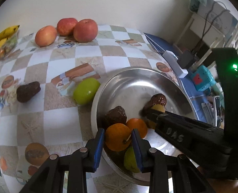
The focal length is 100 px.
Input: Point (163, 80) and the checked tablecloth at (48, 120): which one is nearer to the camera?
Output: checked tablecloth at (48, 120)
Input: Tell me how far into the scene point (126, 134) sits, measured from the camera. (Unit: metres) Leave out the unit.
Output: 0.11
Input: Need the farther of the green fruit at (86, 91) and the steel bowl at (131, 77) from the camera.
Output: steel bowl
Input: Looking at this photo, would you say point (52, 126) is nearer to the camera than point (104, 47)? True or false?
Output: true
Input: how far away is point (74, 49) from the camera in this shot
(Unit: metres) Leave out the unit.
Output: 0.23
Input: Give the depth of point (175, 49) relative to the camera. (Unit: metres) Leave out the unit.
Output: 0.47
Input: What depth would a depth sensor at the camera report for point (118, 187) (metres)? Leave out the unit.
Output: 0.11
